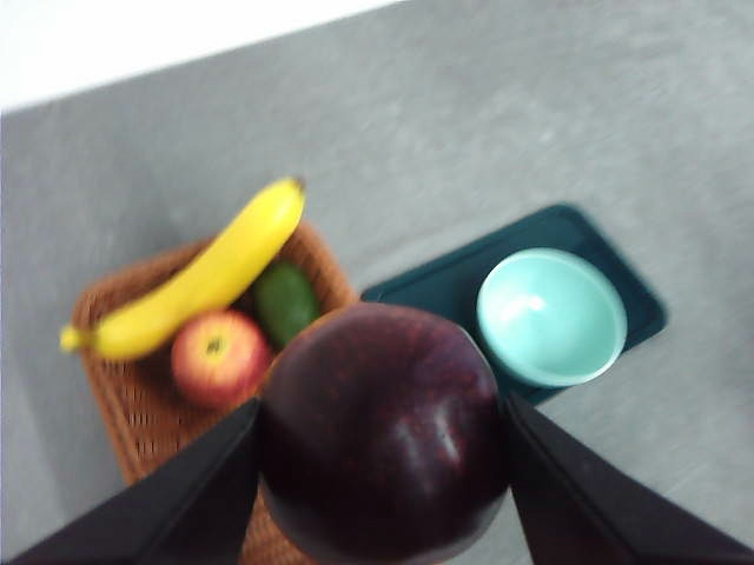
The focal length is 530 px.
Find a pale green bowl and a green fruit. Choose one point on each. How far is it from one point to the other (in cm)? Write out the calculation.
Pale green bowl: at (550, 314), depth ~ 49.6 cm
Green fruit: at (286, 306), depth ~ 41.0 cm
Offset across the image ~ 22.9 cm
Depth offset = 49.6 - 41.0 = 8.6 cm
Total distance = sqrt(offset across the image**2 + depth offset**2) = sqrt(22.9**2 + 8.6**2) = 24.5 cm
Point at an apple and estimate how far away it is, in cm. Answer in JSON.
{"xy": [220, 356], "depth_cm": 37.3}
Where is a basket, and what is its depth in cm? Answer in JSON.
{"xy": [150, 423], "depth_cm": 38.7}
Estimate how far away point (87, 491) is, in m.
0.396
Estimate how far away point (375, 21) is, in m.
0.680
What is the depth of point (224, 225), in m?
0.515
